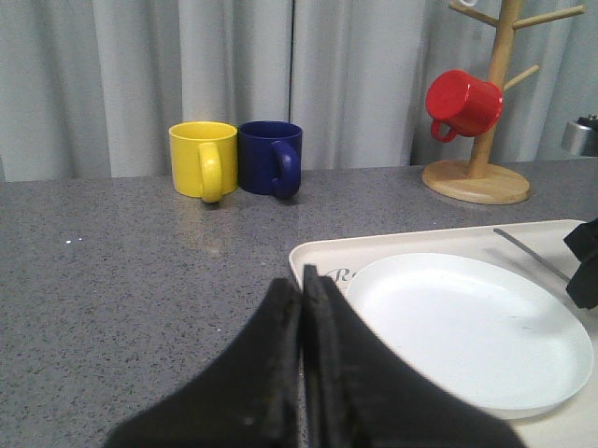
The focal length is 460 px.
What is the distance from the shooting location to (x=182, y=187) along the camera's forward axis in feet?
1.971

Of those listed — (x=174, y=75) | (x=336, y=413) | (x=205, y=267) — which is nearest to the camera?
(x=336, y=413)

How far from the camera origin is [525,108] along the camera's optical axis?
0.750 meters

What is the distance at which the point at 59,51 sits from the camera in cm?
60.7

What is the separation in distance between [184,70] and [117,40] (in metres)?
0.088

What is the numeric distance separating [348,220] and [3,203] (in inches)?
16.60

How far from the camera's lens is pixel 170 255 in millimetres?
468

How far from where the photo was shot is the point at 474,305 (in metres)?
0.406

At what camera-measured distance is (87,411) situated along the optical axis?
0.294 m

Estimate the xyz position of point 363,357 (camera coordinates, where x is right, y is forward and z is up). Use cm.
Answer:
(1.0, 7.4, -2.5)

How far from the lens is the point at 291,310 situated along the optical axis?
9.7cm

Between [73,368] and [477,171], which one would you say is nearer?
[73,368]

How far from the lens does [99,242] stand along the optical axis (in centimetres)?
48.6

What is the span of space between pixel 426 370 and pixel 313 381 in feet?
0.893

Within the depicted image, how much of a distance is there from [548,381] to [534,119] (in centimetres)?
54.3

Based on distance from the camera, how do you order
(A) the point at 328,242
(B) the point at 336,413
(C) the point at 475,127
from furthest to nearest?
(C) the point at 475,127, (A) the point at 328,242, (B) the point at 336,413

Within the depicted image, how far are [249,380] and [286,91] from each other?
2.044 ft

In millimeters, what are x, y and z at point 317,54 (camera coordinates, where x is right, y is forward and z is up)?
(24, 646, 209)

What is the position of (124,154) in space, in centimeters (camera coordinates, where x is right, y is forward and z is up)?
(-24.4, 64.3, 6.8)

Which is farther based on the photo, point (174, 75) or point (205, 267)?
point (174, 75)

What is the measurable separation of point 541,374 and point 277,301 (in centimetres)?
31.4

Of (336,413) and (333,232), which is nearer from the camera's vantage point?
(336,413)

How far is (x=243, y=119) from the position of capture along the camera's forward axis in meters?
0.684
